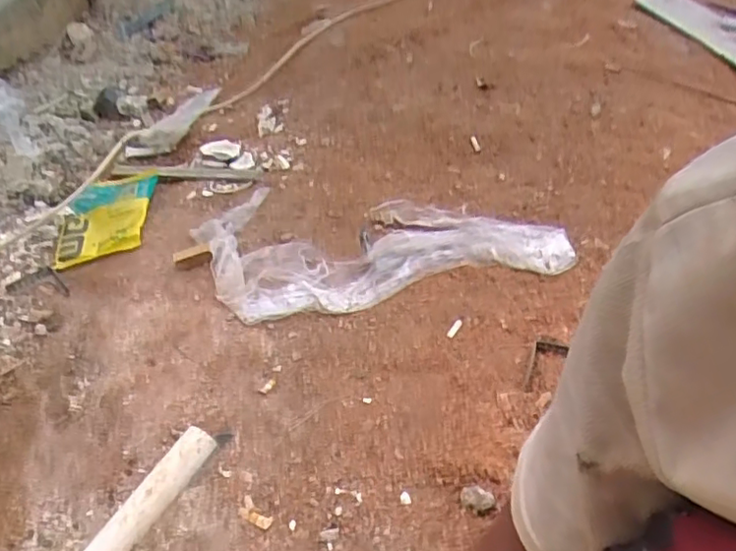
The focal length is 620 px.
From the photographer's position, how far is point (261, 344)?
87.5 centimetres

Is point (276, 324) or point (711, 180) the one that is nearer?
point (711, 180)

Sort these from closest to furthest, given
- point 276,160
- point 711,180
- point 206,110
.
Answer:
point 711,180
point 276,160
point 206,110

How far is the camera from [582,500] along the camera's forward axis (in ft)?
0.923

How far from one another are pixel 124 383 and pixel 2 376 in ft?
0.707

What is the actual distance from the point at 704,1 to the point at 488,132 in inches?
25.15

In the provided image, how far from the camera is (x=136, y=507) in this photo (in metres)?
0.684

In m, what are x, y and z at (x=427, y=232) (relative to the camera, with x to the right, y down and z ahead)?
(0.093, -0.067, 0.966)

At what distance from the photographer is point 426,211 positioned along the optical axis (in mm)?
1010

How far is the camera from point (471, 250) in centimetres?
94.1

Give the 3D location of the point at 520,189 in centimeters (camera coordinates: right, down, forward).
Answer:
(25.8, -14.6, 104.5)

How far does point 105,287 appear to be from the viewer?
3.310 ft

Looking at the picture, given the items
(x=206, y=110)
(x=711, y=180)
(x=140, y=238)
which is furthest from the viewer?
(x=206, y=110)

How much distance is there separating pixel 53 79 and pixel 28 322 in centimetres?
81.9

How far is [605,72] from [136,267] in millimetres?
954

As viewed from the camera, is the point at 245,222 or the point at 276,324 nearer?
the point at 276,324

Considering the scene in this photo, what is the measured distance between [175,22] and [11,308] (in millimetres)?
994

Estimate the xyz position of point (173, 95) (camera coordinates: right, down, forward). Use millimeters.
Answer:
(-456, -421, 1444)

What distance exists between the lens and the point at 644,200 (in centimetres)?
99.3

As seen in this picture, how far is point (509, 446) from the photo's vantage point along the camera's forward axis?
2.412ft

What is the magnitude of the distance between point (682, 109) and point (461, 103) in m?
0.409

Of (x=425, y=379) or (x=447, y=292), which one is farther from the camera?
(x=447, y=292)

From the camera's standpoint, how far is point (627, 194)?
1.012 metres
